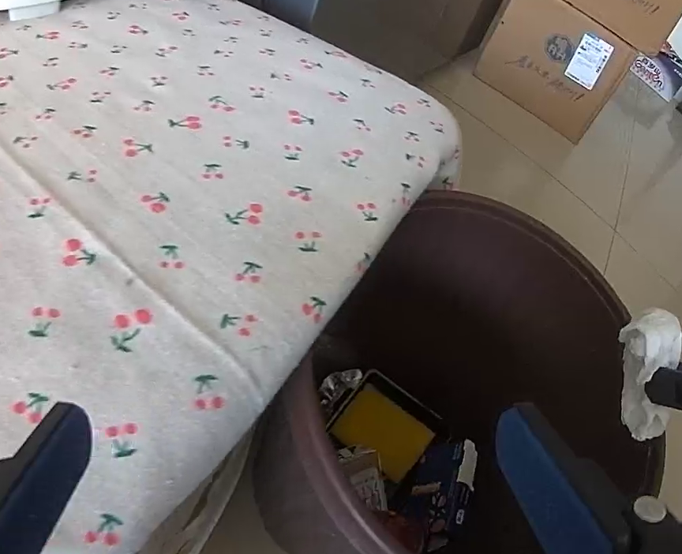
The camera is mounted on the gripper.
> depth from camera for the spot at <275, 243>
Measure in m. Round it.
approximately 0.21 m
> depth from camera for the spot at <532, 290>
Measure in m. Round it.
approximately 0.36 m
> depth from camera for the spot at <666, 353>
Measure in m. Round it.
approximately 0.21 m
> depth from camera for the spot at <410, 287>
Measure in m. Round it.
approximately 0.38 m
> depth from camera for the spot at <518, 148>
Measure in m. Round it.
approximately 0.97 m
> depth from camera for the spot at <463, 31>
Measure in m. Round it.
approximately 0.97 m
